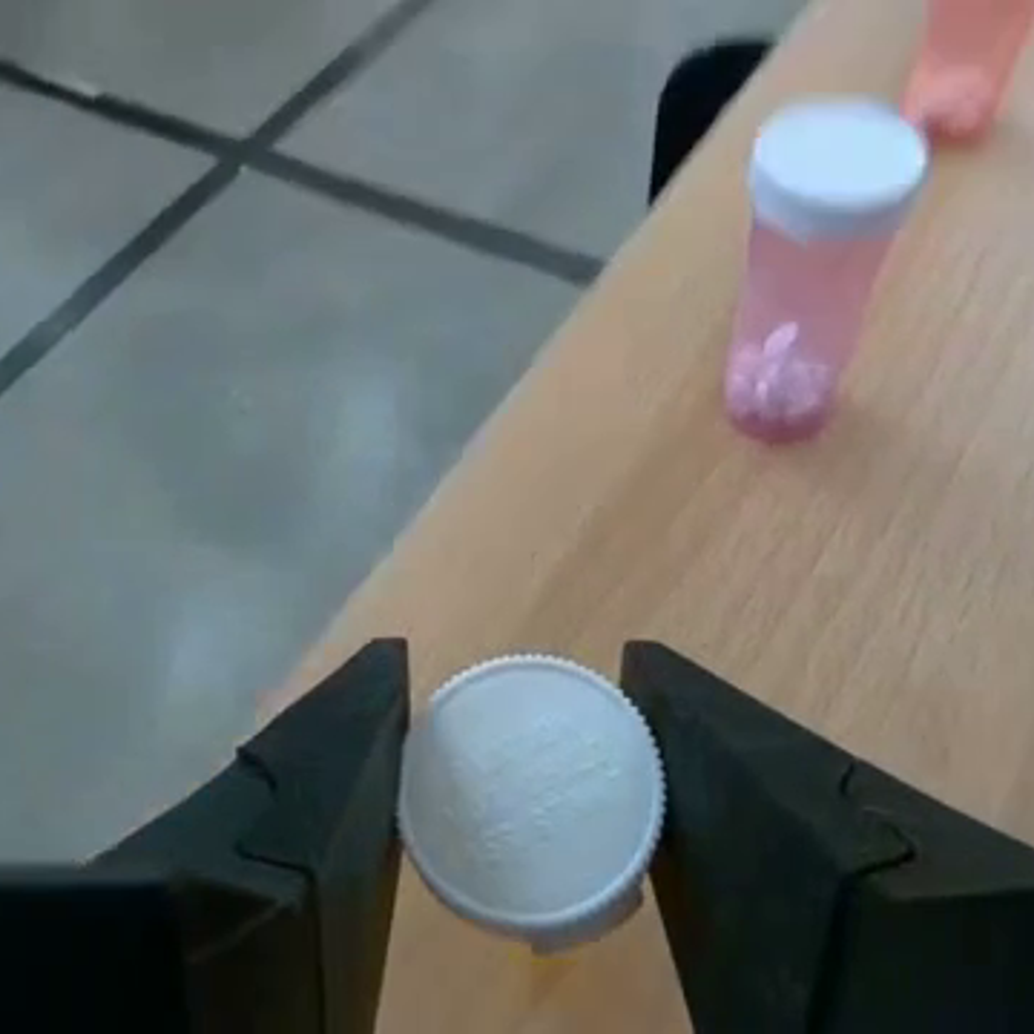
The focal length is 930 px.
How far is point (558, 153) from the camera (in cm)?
176.6
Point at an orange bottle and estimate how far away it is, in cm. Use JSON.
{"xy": [977, 41], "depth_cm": 21.9}
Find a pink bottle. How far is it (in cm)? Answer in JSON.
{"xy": [837, 153], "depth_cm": 14.7}
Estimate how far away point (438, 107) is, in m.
1.885
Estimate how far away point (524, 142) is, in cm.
179.2
